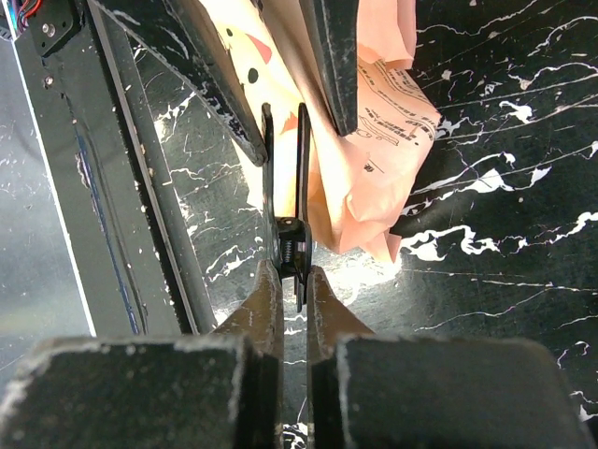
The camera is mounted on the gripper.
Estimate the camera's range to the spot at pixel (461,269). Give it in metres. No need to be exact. about 0.25 m
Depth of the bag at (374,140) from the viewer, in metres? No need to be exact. about 0.16 m
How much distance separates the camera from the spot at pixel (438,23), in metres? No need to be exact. about 0.25 m
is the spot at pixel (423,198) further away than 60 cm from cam no
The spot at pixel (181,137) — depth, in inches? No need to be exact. about 14 in
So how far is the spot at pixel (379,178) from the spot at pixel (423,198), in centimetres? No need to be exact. about 13 cm
